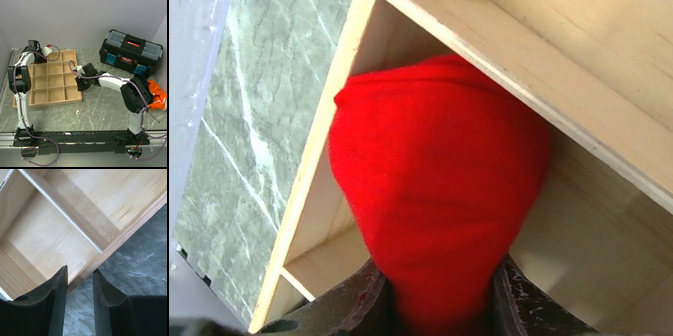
Where does the wooden tray located at (599, 115) sit, left or right, with respect to the gripper?
(A) left
(B) right
B
Measure the gap from the fingertips to the underwear located at (440, 162).
(A) 55 mm
(B) 13 mm
(C) 27 mm
(D) 6 mm
A
